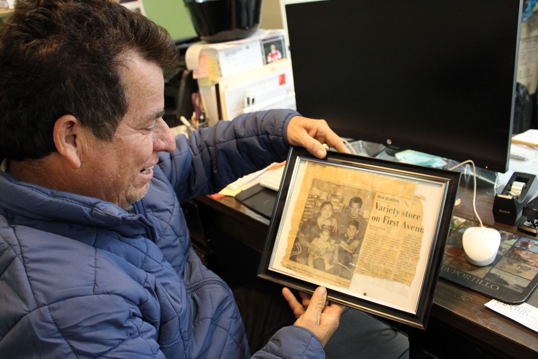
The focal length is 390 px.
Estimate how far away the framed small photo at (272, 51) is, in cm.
170.2
